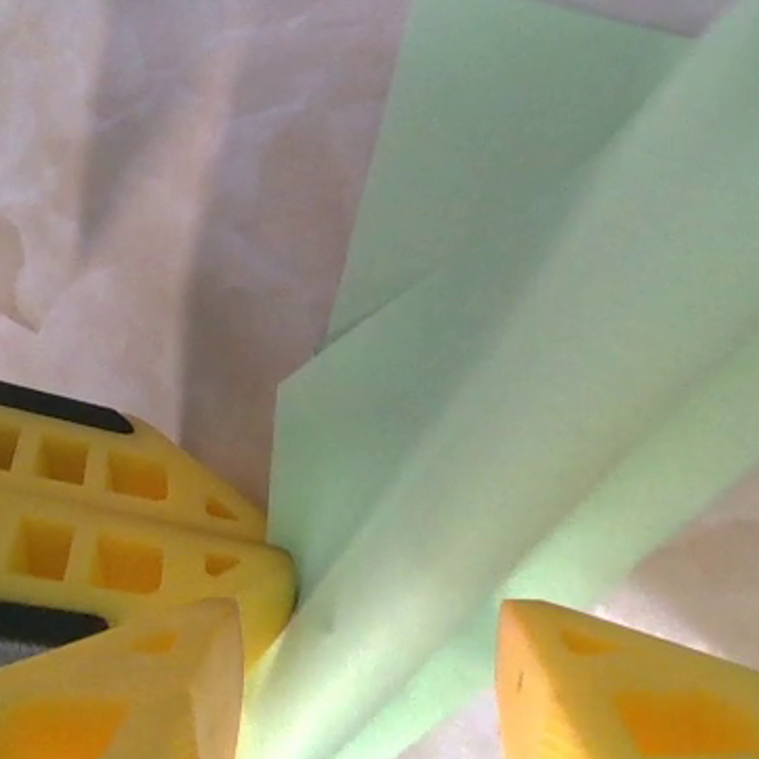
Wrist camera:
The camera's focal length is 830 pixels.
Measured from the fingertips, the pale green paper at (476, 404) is 3cm away.
